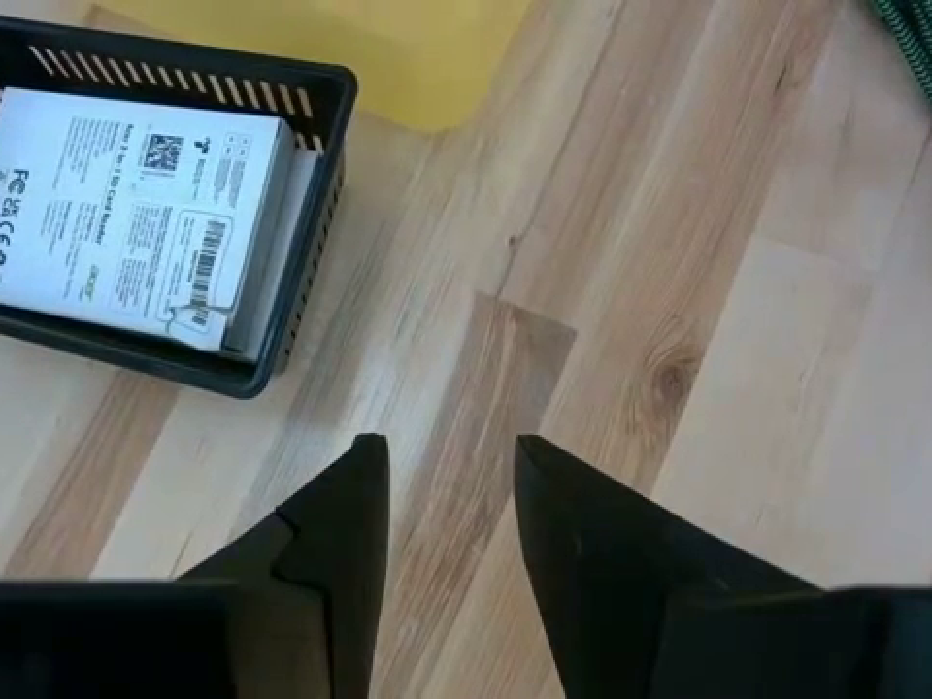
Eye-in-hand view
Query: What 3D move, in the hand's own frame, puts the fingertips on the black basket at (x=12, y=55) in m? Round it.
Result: 0.16 to the left, 0.08 up and 0.17 forward
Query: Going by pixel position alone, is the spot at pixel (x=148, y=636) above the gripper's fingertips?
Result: no
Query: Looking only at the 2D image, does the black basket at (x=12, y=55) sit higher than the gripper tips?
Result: yes
